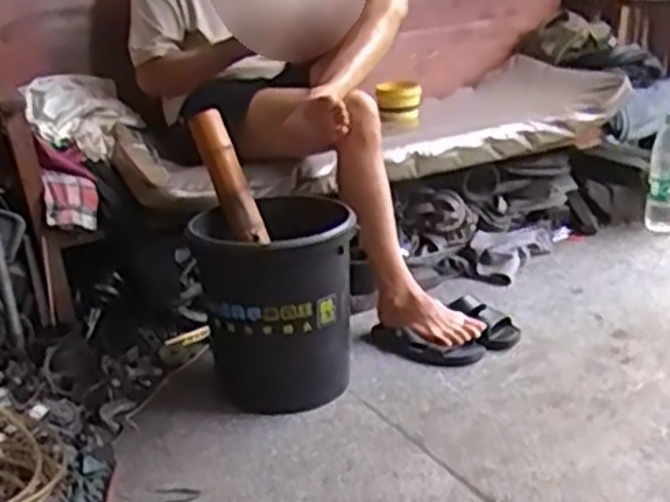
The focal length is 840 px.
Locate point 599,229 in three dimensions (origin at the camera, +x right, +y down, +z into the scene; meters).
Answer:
(0.795, -0.061, 2.591)

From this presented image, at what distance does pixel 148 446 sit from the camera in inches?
58.04

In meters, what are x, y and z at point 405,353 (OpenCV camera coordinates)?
(0.152, 0.223, 1.813)

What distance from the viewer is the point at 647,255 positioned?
237.6 centimetres

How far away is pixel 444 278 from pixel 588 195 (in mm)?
659

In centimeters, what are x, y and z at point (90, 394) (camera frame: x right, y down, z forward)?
(-46.9, 27.6, 157.2)

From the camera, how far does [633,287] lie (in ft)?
7.06

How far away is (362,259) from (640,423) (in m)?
0.73

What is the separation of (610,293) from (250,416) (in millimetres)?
1027

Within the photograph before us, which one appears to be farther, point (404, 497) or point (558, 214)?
point (558, 214)

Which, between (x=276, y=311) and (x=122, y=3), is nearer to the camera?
(x=276, y=311)

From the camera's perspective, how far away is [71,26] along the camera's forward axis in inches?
94.40

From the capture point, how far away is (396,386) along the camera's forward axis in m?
1.67

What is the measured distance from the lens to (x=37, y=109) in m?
2.08

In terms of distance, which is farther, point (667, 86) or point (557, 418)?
point (667, 86)

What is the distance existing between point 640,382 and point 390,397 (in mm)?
487

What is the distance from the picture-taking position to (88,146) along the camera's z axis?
1972 mm

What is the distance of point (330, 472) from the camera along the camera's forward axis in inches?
54.75

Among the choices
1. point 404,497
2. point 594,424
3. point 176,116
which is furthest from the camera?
point 176,116

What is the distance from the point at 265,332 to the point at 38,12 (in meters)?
1.28

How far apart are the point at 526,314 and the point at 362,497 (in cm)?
83.2

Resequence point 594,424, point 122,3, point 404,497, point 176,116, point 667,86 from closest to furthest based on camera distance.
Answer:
point 404,497
point 594,424
point 176,116
point 122,3
point 667,86

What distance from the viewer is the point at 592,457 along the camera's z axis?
4.676ft
